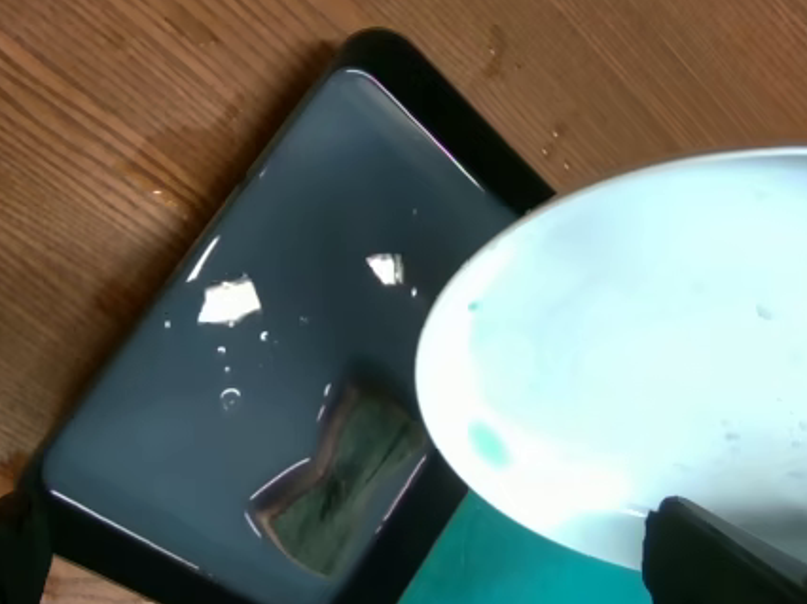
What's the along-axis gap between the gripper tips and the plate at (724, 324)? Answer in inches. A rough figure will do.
3 in forward.
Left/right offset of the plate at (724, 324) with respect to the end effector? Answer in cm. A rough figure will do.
Just about 11 cm right.
